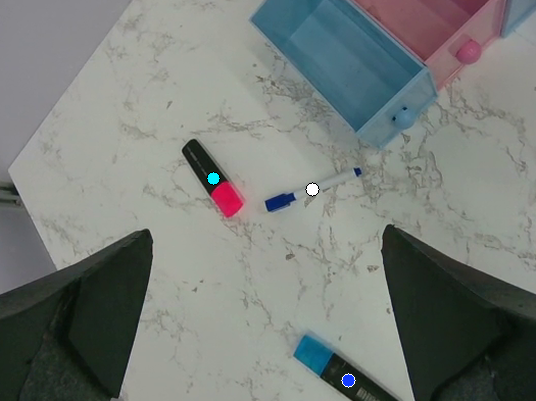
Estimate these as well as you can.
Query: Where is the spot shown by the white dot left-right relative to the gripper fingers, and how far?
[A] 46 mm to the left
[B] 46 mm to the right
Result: [B]
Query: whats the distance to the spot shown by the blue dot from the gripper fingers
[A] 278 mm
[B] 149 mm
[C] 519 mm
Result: [A]
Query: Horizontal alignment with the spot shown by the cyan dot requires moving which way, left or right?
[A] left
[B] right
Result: [A]
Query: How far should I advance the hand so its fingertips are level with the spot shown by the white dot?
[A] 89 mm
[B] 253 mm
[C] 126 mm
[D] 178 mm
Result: [D]
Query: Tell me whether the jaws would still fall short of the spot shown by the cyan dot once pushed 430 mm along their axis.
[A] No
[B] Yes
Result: [A]
